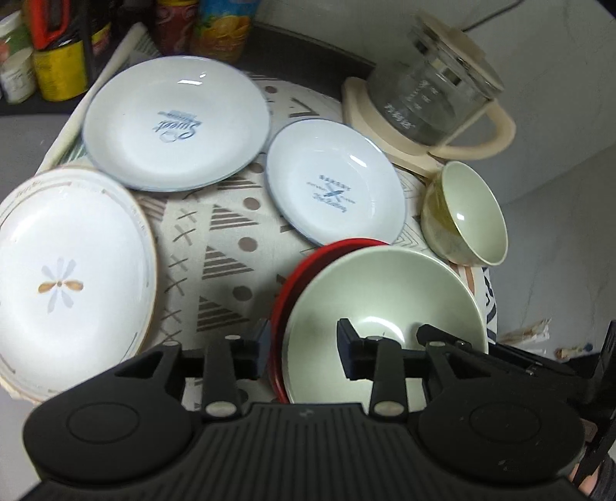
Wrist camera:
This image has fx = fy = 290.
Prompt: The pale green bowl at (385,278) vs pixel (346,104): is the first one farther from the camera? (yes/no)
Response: no

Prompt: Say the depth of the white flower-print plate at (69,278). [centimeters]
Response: about 18.9 centimeters

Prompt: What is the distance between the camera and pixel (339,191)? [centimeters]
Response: about 33.1 centimeters

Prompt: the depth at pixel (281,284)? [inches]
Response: about 10.8 inches

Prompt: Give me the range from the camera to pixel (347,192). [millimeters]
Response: about 336 millimeters

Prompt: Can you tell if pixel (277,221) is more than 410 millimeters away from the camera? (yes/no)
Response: no

